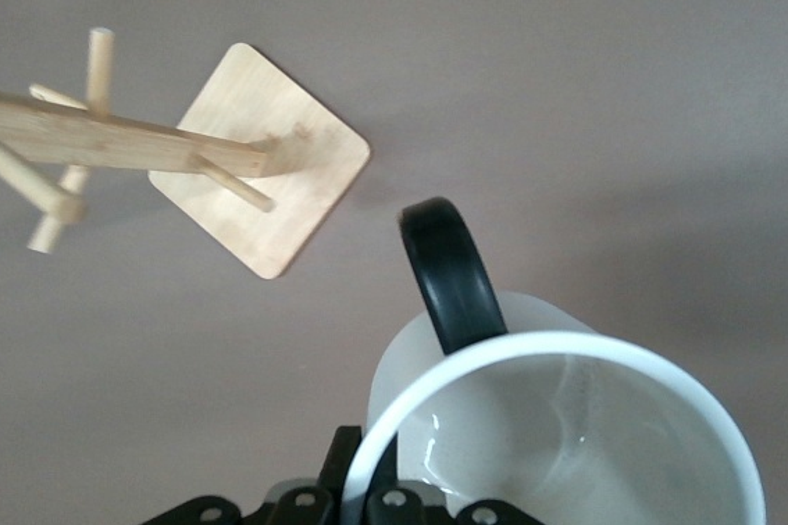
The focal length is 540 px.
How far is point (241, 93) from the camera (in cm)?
48.6
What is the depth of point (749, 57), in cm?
42.4
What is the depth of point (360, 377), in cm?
51.1
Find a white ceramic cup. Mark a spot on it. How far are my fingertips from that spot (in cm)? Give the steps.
Where the fingertips would meet: pixel (363, 475), depth ≈ 16.4 cm
White ceramic cup: pixel (567, 422), depth ≈ 18.0 cm
Forward = object depth − fingertip depth = 18.0 − 16.4 = 1.6 cm
Right of the fingertips ≈ 6.7 cm
Down from the fingertips ≈ -1.2 cm
Total distance = √(forward² + right² + down²) = √(1.6² + 6.7² + (-1.2)²) = 7.0 cm
